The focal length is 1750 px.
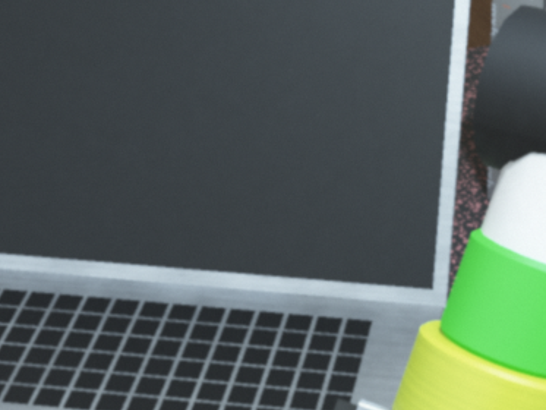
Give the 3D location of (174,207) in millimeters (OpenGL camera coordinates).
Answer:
(-65, -1, -1165)

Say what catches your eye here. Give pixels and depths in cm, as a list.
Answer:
- laptop (163, 255): 116.5 cm

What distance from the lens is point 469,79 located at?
1409mm

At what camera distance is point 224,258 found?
45.56 inches

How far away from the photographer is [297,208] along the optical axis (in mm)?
1149

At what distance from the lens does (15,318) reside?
1.139 m

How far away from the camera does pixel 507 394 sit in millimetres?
765

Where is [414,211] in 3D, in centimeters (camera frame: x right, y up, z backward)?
(9.2, -0.4, -113.4)

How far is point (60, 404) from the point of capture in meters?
1.062

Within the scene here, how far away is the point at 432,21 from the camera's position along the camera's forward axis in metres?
1.136

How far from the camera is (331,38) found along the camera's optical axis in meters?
1.149
